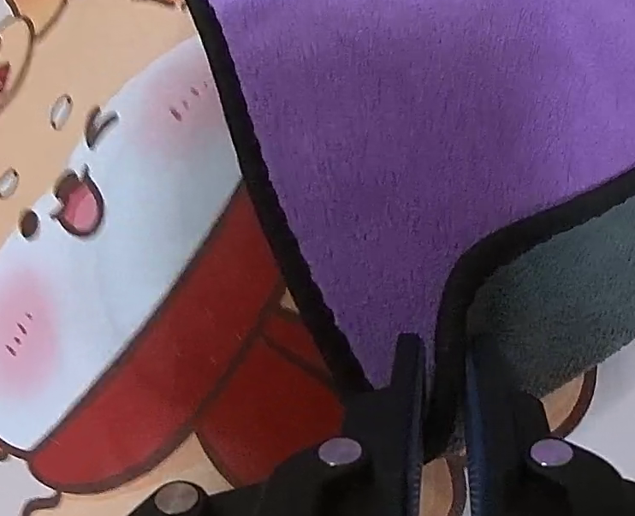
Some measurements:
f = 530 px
> Measure the printed tablecloth at (35, 169) to the point at (343, 482), straight line. Reply in plain English.
Roughly 150 millimetres.
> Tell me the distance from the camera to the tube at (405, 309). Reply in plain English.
I can't find the tube in this picture.
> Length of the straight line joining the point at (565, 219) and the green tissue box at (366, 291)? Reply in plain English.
I can't see the green tissue box here.
